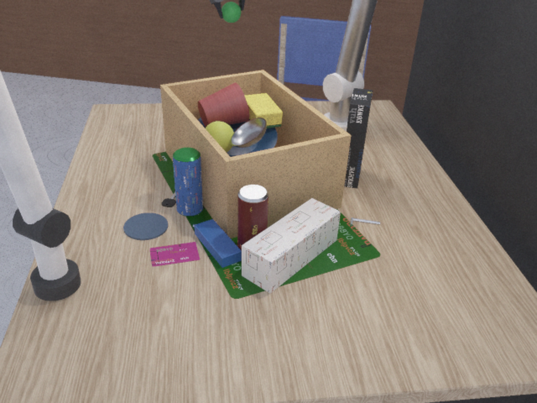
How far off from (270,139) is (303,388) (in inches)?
23.65

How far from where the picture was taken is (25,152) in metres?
0.72

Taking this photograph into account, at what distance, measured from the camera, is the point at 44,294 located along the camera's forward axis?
84.9 cm

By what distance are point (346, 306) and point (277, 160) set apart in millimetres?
288

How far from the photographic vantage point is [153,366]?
76.2 centimetres

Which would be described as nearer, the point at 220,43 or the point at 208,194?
the point at 208,194

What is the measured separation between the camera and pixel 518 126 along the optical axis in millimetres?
1042

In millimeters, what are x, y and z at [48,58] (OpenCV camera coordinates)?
(-1629, -1058, 3915)

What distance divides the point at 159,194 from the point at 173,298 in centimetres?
32.0

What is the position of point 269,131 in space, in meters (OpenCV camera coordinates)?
(0.003, -0.160, 1.208)

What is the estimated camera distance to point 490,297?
0.91 metres

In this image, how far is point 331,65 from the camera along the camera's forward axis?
2540 millimetres

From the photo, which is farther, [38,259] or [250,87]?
[250,87]

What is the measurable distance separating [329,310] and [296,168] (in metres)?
0.28

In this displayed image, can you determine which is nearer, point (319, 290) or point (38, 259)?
point (38, 259)

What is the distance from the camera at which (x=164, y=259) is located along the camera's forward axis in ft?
3.14

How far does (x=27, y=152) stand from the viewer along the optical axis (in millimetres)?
726
